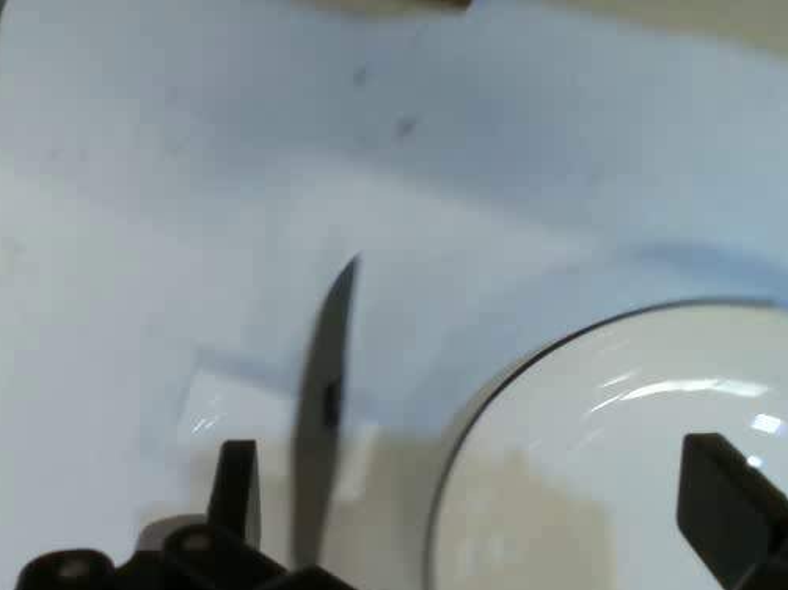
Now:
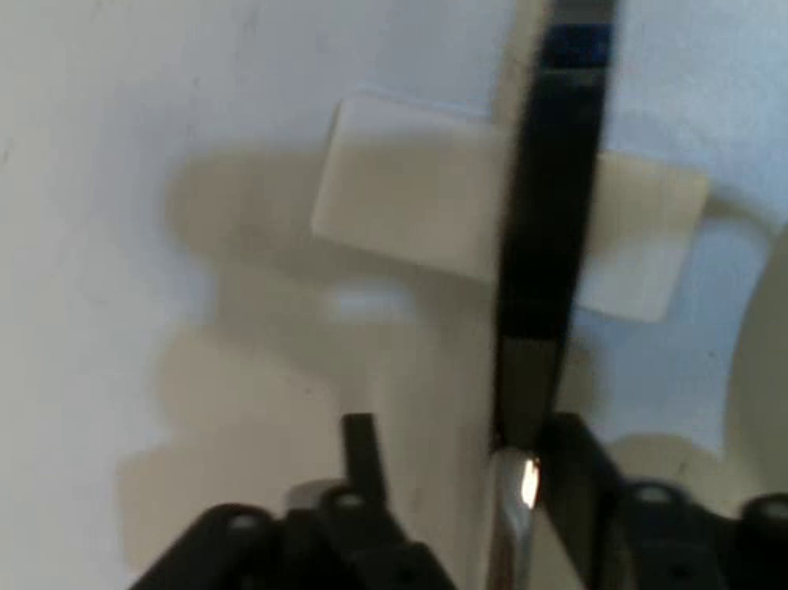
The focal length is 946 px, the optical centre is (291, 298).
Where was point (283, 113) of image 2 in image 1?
[156, 385]
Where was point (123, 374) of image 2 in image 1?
[46, 541]
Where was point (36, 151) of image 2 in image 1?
[10, 400]
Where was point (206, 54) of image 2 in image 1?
[115, 349]
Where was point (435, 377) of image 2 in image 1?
hidden
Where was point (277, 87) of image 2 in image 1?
[154, 369]
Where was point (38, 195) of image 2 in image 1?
[8, 426]
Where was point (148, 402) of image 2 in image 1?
hidden
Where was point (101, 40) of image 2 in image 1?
[56, 338]
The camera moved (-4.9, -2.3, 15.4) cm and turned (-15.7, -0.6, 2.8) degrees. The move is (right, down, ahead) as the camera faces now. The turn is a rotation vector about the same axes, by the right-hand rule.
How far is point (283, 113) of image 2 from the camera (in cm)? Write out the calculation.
In image 1: (156, 385)
Lens distortion: small
Without the rotation = (156, 385) rotated by (15.7, 0.6, -2.8) degrees = (163, 130)
Shift in x = 163 − 283 = -120 px
Pixels from centre = 163 − 291 = -128 px
Depth = (focal length × move right − pixels from centre × move ahead) ÷ shift = (946 × (-4.9) − (-128) × 15.4) ÷ (-120) = (-4635.4 − (-1971.2)) ÷ (-120) = -2664.2 ÷ (-120) = 22.2 cm
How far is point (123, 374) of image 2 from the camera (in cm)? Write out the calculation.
In image 1: (46, 541)
Lens distortion: small
Without the rotation = (46, 541) rotated by (15.7, 0.6, -2.8) degrees = (70, 287)
Shift in y = 287 − 374 = -87 px
Pixels from centre = 287 − 298 = -11 px
Depth = (focal length × move down − pixels from centre × move ahead) ÷ shift = (946 × (-2.3) − (-11) × 15.4) ÷ (-87) = (-2175.8 − (-169.4)) ÷ (-87) = -2006.4 ÷ (-87) = 23.1 cm
